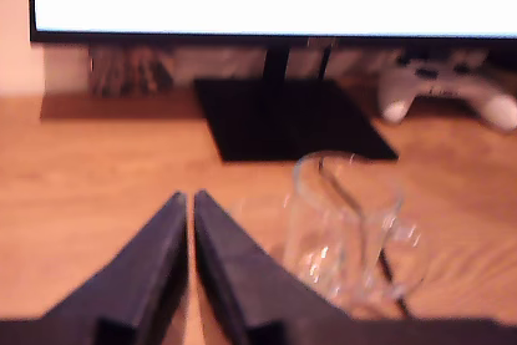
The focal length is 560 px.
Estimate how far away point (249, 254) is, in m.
0.099
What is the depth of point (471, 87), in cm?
65.9
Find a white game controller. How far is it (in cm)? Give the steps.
Pixel: (412, 79)
Opposite edges: (379, 89), (515, 99)
Apparent span = √((515 − 379)² + (99 − 89)²) = 136 px
Real span ≈ 15.3 cm
Distance = focal length × real span ÷ apparent span = 560 × 15.3 ÷ 136 = 63.0 cm
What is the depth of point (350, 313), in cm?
39.5
